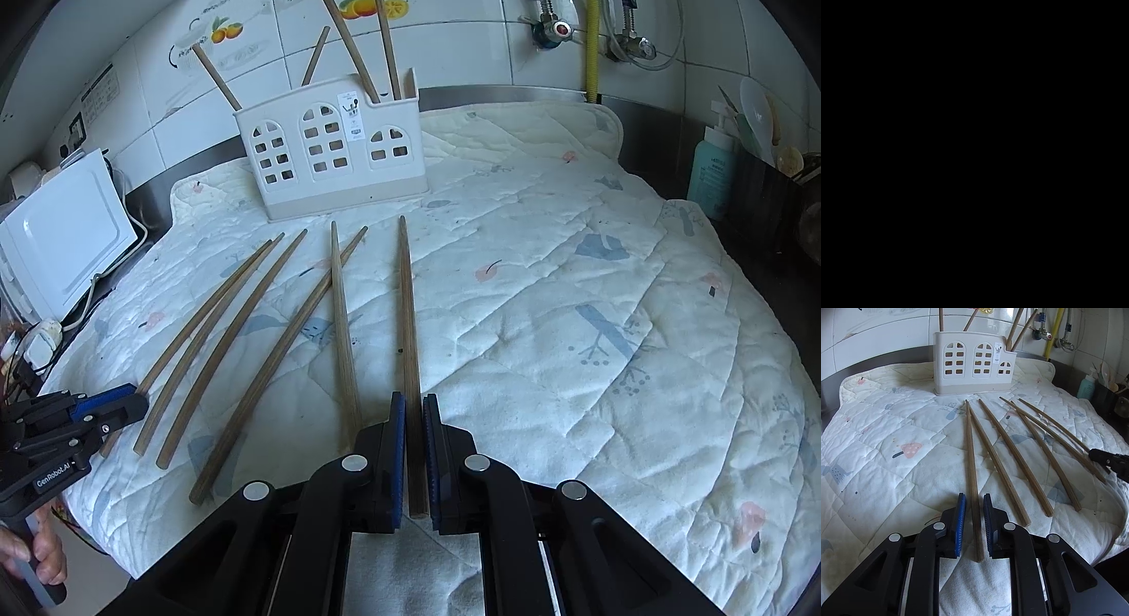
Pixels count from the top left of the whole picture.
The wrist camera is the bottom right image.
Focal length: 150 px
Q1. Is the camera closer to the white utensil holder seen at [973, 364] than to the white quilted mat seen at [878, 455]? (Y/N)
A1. N.

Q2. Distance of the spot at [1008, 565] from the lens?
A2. 8.8 centimeters.

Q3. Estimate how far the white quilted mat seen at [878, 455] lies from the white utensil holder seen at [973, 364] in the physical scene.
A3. 25.0 centimeters.

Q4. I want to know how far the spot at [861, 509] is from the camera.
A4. 10.4 centimeters.

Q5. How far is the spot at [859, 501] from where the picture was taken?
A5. 10.9 centimeters.

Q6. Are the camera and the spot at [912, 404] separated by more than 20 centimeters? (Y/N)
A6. Y.

